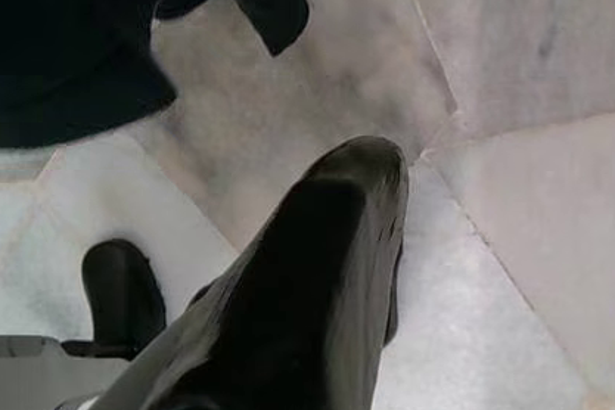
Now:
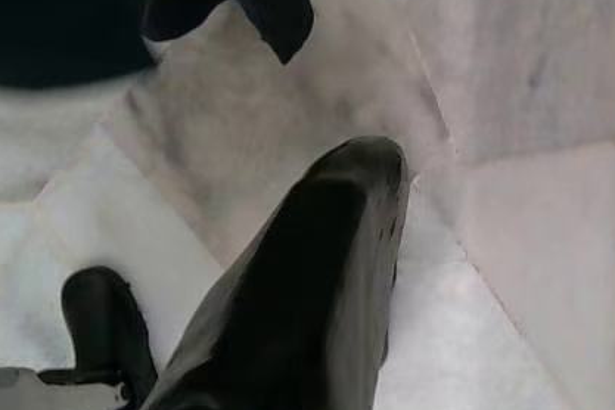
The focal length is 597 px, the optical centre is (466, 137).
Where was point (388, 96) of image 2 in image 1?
[394, 68]
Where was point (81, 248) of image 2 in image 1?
[88, 227]
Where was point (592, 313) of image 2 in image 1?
[602, 286]
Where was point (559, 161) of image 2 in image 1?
[570, 133]
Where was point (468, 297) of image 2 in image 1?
[478, 271]
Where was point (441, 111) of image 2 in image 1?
[449, 82]
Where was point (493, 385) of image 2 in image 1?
[503, 357]
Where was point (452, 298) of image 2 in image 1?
[461, 272]
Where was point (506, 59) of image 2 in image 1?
[516, 28]
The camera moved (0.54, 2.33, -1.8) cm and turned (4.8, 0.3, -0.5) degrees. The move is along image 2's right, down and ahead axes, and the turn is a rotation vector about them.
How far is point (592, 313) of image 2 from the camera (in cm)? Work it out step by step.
Same point in image 1: (602, 286)
Lens distortion: small
Without the rotation = (602, 286) rotated by (-4.8, -0.3, 0.5) degrees = (601, 341)
Disparity in y = 341 − 313 = 28 px
Pixels from centre = 341 − 137 = 204 px
Depth = (focal length × move down − pixels from centre × move ahead) / disparity = (597 × 2.33 − 204 × (-1.8)) / 28 = (1391.01 − (-367.2)) / 28 = 1758.21 / 28 = 62.8 cm
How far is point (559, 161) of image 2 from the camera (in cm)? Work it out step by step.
Same point in image 1: (570, 133)
Lens distortion: small
Without the rotation = (570, 133) rotated by (-4.8, -0.3, 0.5) degrees = (567, 184)
Disparity in y = 184 − 161 = 23 px
Pixels from centre = 184 − 137 = 47 px
Depth = (focal length × move down − pixels from centre × move ahead) / disparity = (597 × 2.33 − 47 × (-1.8)) / 23 = (1391.01 − (-84.6)) / 23 = 1475.61 / 23 = 64.2 cm
